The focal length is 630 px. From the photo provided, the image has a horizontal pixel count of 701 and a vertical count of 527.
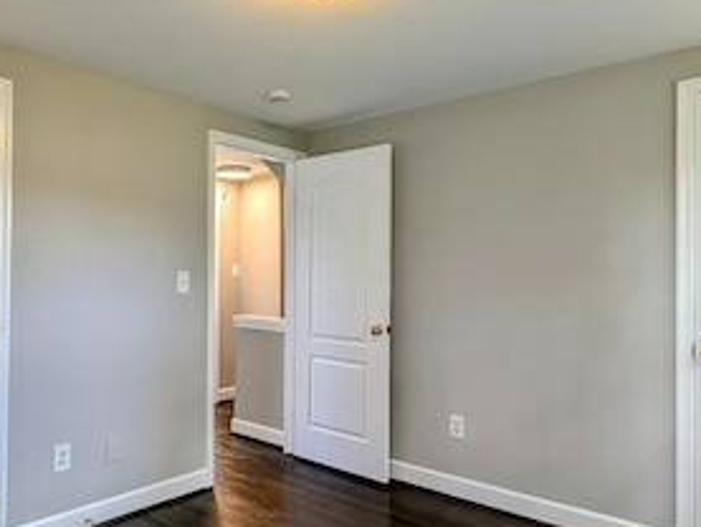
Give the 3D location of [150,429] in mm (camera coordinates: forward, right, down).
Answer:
(3270, -1097, 894)

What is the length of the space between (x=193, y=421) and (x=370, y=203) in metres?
1.66

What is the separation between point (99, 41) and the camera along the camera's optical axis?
8.61 ft

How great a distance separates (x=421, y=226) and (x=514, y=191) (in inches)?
23.5

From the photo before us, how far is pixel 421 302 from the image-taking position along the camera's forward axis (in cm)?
375

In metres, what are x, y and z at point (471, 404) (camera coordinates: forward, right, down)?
(3.53, 0.64, 0.78)

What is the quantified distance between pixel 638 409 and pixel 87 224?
2.74m

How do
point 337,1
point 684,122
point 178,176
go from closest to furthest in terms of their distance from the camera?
point 337,1 < point 684,122 < point 178,176

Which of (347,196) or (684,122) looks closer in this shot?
(684,122)

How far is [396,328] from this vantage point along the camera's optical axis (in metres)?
3.86

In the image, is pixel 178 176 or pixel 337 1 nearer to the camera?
pixel 337 1

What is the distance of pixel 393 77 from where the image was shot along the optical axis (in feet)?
10.6

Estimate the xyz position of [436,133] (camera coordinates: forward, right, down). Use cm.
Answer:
(369, 47, -75)

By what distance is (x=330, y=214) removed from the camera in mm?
4031

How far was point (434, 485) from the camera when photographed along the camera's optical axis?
3.66 metres

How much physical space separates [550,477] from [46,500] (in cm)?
246

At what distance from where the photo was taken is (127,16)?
2371 mm

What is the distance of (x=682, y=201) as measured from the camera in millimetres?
2868

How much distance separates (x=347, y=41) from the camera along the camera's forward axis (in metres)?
2.74

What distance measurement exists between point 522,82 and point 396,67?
72 centimetres

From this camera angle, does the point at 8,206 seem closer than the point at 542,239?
Yes

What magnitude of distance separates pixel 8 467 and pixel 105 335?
0.74 meters

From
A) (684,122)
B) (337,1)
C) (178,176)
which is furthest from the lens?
(178,176)
